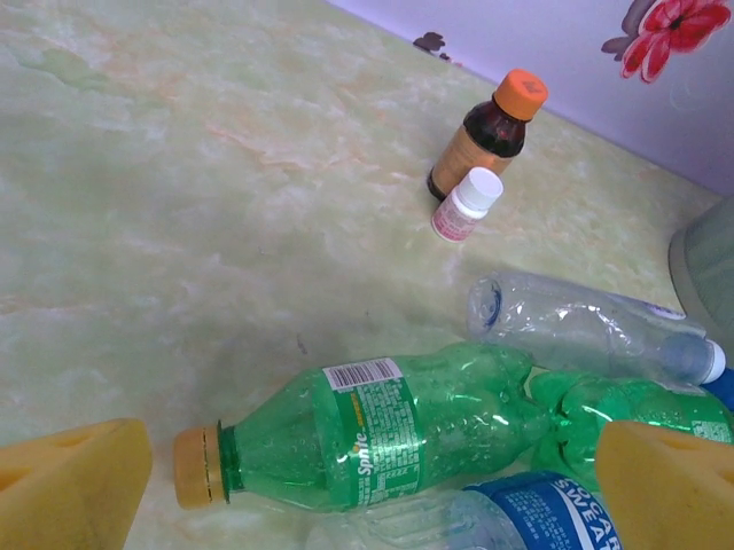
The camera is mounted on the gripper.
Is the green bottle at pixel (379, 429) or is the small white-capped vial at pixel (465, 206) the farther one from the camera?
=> the small white-capped vial
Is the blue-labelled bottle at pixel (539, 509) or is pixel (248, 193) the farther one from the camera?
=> pixel (248, 193)
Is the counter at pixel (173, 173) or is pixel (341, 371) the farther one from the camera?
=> the counter at pixel (173, 173)
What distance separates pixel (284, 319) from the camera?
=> around 24.7 cm
